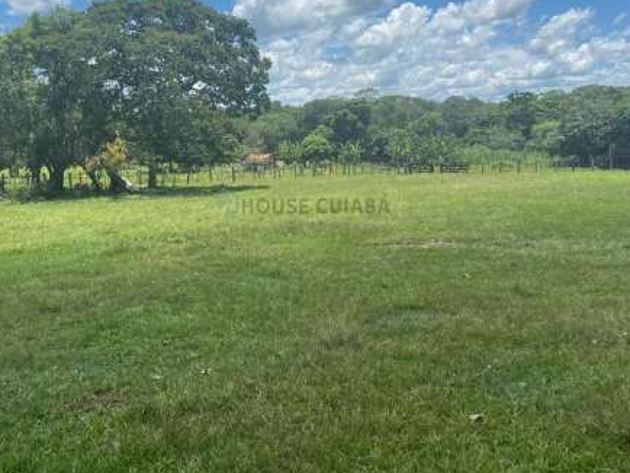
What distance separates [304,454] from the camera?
3944 millimetres

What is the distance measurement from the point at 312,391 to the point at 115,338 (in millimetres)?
2607

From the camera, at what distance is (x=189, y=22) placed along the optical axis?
38.5 metres

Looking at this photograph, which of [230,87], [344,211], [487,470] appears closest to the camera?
[487,470]

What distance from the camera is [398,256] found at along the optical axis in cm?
1093

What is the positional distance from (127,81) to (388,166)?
41228 mm

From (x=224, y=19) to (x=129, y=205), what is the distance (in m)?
20.5

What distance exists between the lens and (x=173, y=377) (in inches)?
207

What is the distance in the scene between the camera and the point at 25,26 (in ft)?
107

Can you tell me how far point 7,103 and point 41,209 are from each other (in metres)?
9.76

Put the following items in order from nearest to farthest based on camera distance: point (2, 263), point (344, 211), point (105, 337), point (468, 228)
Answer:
point (105, 337), point (2, 263), point (468, 228), point (344, 211)

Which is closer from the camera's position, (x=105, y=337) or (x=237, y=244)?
(x=105, y=337)

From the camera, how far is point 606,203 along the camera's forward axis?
18621 mm

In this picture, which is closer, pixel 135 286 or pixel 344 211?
pixel 135 286

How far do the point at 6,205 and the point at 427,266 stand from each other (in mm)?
21446

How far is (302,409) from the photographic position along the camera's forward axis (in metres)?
4.58

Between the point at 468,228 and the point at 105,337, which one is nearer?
the point at 105,337

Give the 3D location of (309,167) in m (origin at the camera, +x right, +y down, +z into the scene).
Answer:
(-0.55, -7.28, 62.46)

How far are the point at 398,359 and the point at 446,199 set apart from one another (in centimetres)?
1723

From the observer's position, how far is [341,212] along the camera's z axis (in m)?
18.7

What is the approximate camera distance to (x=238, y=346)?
610 centimetres

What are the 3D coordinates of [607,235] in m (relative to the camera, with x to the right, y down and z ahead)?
(6.08, -0.03, 12.55)

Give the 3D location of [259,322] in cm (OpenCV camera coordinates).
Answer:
(-64, 99, 692)
